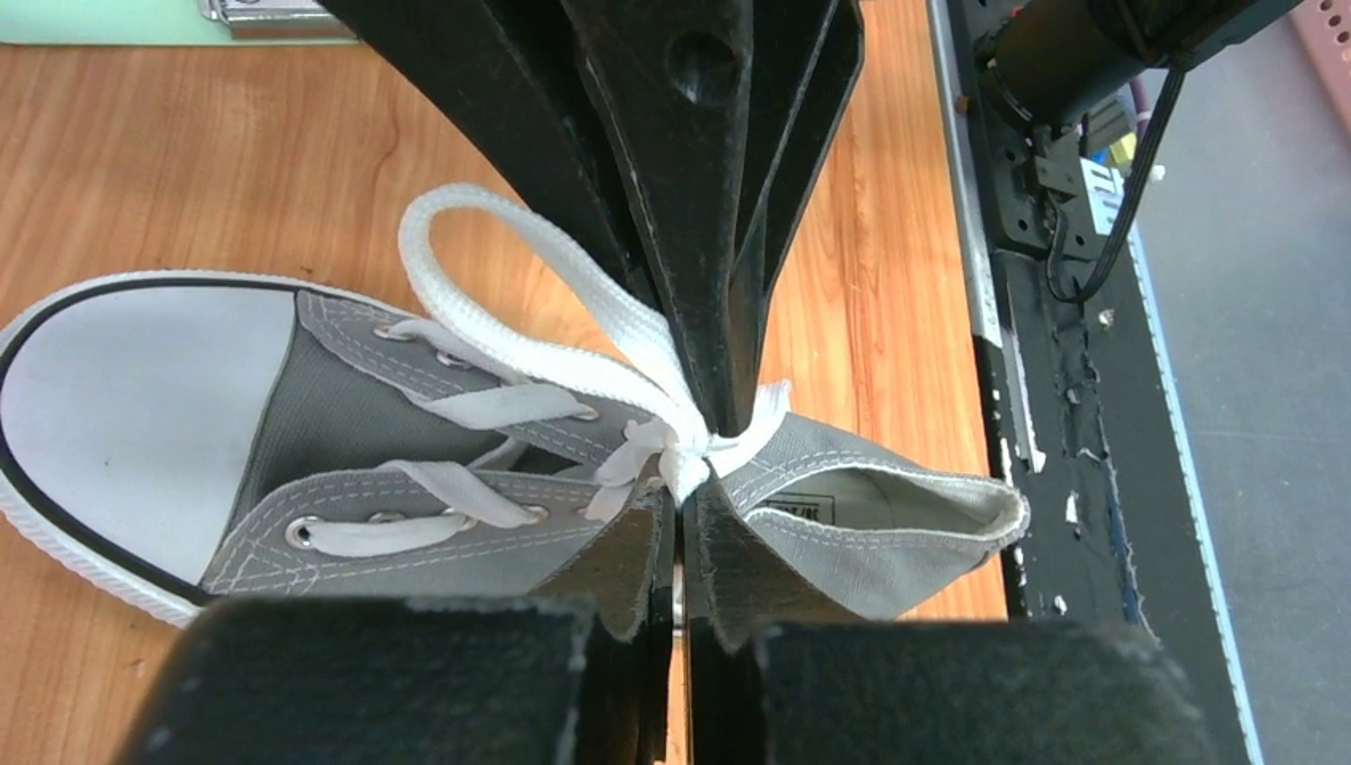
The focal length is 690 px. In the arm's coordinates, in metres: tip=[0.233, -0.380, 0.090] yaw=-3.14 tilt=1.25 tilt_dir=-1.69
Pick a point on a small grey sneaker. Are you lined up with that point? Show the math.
Small grey sneaker: at (279, 439)
Spot straight below the gripper: (681, 469)
Error right in the picture ≈ -0.083 m
Error up in the picture ≈ 0.006 m
Picture right, in the arm's axes = (cos(yaw), sin(yaw)) = (cos(-3.14), sin(-3.14)) = (-1.000, -0.002)
Picture up, in the arm's axes = (-sin(yaw), cos(yaw)) = (0.002, -1.000)
Move = error right × picture right + error up × picture up = -0.083 × (-1.000, -0.002) + 0.006 × (0.002, -1.000) = (0.083, -0.006) m
Goal = tip + move = (0.233, -0.380) + (0.083, -0.006) = (0.316, -0.386) m
Length of the move = √(0.083² + (-0.006)²) = 0.083 m
Lined up (within 0.02 m)? 0.083 ≥ 0.02, so no
